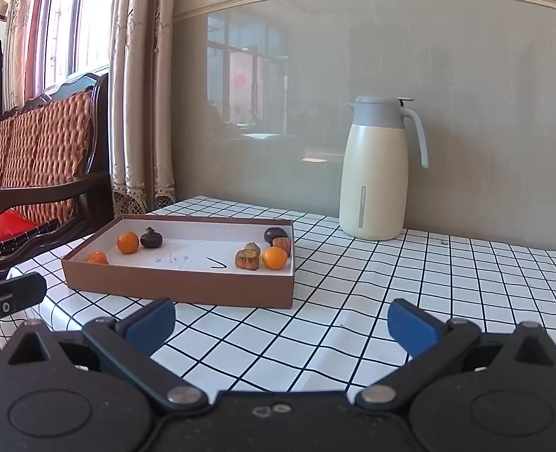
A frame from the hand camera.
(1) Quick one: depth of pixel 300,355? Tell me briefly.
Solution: Maybe 32.0 centimeters.
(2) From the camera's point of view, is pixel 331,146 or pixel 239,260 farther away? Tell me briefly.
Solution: Pixel 331,146.
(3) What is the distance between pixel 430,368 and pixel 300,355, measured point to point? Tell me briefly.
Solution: Around 27.5 centimeters, point to point.
